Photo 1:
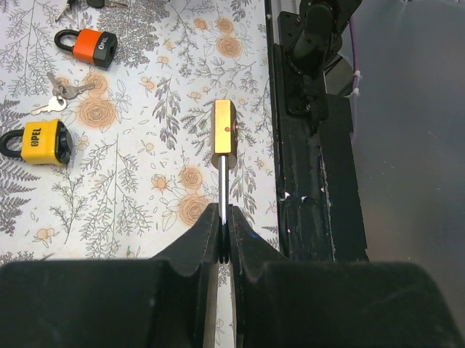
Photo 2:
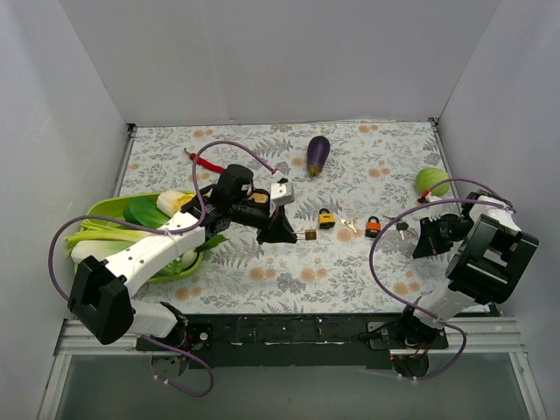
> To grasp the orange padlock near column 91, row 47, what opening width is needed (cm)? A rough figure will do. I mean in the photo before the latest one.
4 cm
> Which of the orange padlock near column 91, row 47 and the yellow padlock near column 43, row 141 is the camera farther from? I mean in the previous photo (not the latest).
The orange padlock
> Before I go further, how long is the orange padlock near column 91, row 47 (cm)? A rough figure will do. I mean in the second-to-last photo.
8 cm
